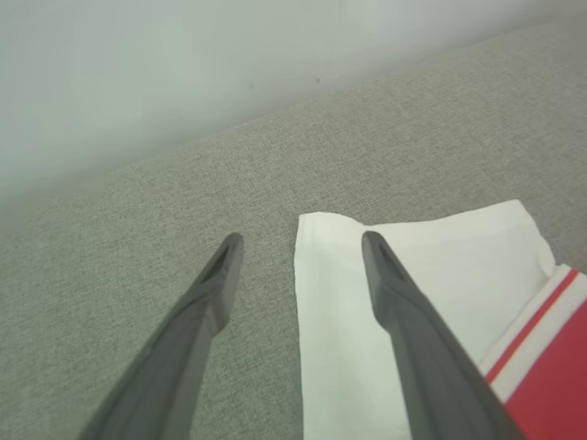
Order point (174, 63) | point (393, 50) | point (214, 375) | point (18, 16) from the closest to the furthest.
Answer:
point (214, 375), point (18, 16), point (174, 63), point (393, 50)

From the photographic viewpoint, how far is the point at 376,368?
140mm

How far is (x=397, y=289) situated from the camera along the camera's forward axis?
0.079 meters

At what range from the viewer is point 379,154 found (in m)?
0.221

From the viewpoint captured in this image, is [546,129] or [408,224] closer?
[408,224]

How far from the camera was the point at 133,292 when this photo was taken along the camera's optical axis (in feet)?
0.548

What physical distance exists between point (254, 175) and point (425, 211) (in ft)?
0.393

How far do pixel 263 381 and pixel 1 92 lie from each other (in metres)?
0.314

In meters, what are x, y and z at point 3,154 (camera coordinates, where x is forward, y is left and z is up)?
(0.279, 0.279, 0.063)

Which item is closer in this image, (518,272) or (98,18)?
(518,272)

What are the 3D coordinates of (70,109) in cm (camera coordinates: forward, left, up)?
(27.9, 21.0, 10.4)

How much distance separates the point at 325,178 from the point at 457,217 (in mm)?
89

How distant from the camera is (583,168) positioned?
0.208 meters

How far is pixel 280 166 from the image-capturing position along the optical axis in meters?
0.220

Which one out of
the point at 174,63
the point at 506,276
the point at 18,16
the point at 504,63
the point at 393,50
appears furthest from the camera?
the point at 393,50

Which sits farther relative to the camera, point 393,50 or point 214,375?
point 393,50

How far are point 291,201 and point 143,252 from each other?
3.84 inches

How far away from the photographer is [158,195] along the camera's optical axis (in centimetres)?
20.9

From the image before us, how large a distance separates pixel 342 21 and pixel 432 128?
0.643 feet

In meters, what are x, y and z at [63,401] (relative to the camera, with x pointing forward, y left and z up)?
(0.137, 0.113, -0.089)

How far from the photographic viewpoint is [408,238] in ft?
0.587

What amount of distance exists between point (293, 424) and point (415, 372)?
9.5 cm

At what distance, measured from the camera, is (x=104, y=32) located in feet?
0.814
